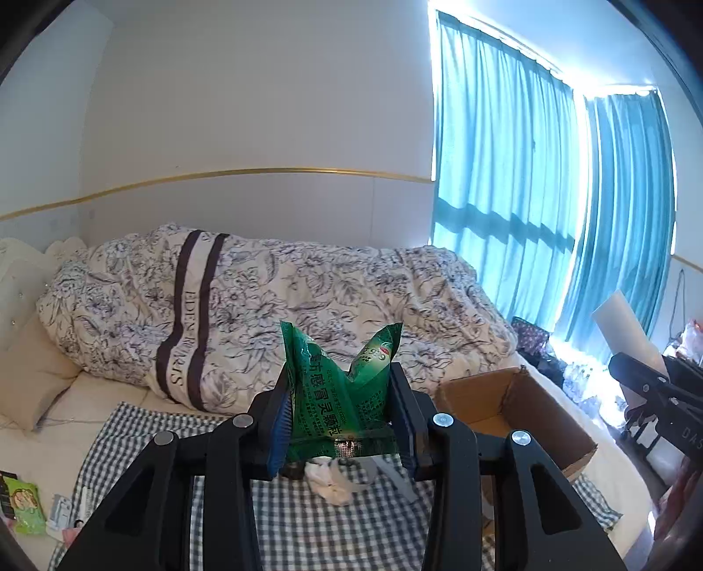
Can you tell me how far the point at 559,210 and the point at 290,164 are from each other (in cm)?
195.8

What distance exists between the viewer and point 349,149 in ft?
3.805

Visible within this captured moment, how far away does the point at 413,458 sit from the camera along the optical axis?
0.067m

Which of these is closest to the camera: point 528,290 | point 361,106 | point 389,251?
point 389,251

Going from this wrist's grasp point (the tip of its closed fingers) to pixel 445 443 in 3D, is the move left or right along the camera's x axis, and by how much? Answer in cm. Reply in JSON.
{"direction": "right", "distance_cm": 3.1}

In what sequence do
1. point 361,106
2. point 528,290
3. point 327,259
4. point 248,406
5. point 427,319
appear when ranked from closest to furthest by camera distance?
point 248,406
point 427,319
point 327,259
point 361,106
point 528,290

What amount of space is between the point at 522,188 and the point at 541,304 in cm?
99.8

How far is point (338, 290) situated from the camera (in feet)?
2.754

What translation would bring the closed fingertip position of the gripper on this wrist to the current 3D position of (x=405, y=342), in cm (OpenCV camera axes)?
(17.3, 7.4, 57.4)

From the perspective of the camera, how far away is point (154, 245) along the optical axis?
29.56 inches

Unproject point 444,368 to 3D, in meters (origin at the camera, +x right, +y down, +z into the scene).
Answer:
(0.263, 0.169, 0.639)

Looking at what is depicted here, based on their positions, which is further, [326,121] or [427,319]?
[326,121]

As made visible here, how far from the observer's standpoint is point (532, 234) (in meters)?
1.562

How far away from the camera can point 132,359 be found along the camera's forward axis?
0.507 meters

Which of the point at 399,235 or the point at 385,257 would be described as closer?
the point at 385,257

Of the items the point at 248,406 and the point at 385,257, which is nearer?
the point at 248,406

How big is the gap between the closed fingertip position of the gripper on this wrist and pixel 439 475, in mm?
76

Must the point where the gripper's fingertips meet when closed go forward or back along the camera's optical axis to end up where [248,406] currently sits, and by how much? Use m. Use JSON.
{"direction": "forward", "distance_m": 0.410}

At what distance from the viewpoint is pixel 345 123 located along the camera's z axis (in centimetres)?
110.6

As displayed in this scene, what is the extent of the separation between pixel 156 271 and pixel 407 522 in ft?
3.063

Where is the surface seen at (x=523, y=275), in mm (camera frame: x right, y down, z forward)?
(1356, -197, 1687)

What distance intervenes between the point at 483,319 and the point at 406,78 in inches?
49.67

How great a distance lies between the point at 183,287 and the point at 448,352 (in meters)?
0.795

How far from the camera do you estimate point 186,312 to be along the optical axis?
73.2cm

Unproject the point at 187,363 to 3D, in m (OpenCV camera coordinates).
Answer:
(-0.364, 0.148, 0.558)

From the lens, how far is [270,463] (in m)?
0.066

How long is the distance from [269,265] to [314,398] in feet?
2.650
